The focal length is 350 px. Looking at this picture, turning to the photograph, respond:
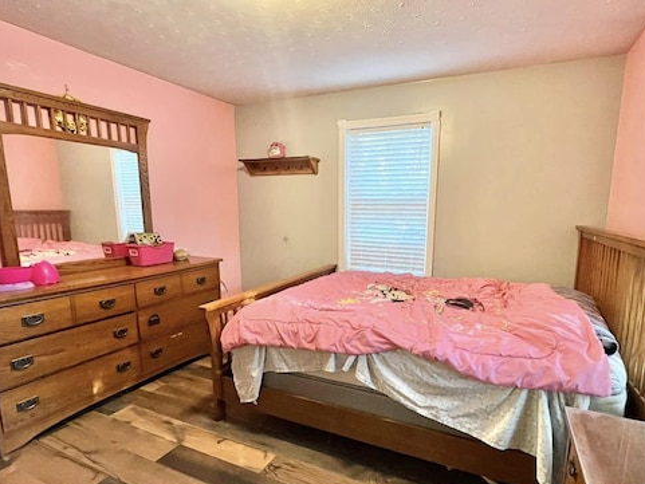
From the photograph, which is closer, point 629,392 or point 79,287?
point 629,392

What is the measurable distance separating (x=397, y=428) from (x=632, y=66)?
267 centimetres

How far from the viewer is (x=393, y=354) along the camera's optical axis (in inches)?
60.1

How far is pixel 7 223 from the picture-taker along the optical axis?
229cm

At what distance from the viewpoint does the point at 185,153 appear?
11.1ft

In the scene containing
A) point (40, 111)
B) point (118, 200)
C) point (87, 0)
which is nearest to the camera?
point (87, 0)

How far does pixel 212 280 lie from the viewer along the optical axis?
9.98 ft

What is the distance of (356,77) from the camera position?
2.90m

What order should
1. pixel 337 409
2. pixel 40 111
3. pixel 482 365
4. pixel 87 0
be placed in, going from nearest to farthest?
pixel 482 365
pixel 337 409
pixel 87 0
pixel 40 111

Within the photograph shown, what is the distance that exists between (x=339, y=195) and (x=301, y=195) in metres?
0.43

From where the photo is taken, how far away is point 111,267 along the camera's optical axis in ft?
9.03

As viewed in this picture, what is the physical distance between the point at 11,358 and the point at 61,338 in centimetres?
22

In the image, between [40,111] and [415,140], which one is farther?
[415,140]

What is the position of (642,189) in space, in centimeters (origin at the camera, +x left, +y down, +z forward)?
(-177, -29, 175)

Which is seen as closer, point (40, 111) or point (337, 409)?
point (337, 409)

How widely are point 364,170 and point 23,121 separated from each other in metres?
2.32

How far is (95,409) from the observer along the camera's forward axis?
2305 millimetres

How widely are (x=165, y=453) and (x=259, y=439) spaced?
470mm

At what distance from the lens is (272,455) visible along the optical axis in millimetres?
1772

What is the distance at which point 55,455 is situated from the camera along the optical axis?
6.20 feet

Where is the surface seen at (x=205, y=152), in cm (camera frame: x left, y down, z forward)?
(108, -84, 356)

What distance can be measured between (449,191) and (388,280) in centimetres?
94

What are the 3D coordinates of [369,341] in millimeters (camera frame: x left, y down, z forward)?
(-224, 458, 1550)
